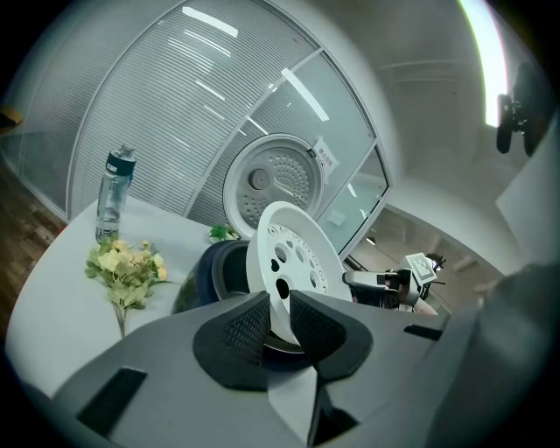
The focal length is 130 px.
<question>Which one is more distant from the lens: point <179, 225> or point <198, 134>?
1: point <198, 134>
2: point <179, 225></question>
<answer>1</answer>
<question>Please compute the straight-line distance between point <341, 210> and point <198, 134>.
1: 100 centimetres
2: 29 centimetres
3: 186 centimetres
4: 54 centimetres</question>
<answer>3</answer>
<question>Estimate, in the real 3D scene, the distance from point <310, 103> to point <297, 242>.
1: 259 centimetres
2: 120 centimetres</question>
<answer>2</answer>
